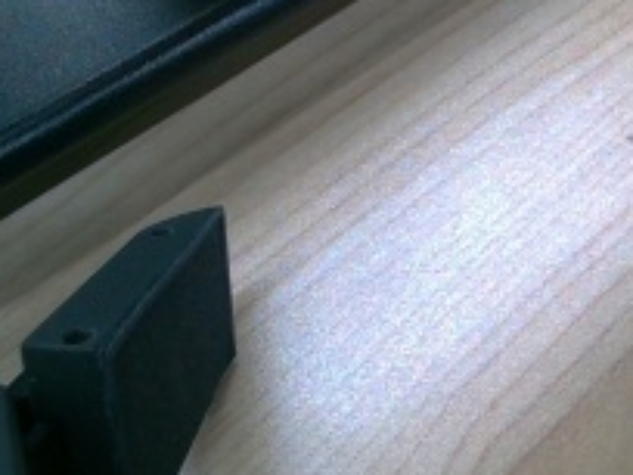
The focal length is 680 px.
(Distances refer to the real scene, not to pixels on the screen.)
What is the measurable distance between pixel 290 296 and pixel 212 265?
24 millimetres

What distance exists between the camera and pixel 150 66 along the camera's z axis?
0.361ft

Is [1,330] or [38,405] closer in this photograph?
[38,405]

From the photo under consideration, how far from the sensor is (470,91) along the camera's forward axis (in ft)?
0.40

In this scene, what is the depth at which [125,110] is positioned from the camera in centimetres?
11.0

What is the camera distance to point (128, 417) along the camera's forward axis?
66mm

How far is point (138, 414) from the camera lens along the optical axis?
0.07 metres

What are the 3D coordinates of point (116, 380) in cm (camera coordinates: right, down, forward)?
(-1.8, 1.3, 6.4)

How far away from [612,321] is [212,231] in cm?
6.1

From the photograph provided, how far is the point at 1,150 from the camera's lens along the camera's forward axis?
4.14 inches

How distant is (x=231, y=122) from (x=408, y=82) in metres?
0.03

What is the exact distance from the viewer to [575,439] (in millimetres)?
93

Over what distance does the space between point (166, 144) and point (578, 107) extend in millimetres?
76

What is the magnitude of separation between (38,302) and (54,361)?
0.181ft

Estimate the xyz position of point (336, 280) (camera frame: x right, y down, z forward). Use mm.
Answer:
(4, 7, 110)

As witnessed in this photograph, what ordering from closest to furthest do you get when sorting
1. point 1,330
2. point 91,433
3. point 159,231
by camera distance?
point 91,433 < point 159,231 < point 1,330

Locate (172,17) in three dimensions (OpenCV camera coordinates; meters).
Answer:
(-0.026, -0.041, 0.129)

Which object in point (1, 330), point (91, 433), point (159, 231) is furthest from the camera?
point (1, 330)

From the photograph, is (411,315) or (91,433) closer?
(91,433)

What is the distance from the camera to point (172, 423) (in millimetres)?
77

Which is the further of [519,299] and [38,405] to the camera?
[519,299]

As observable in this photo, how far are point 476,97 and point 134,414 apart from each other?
3.27 inches

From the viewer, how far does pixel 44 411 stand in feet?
0.22
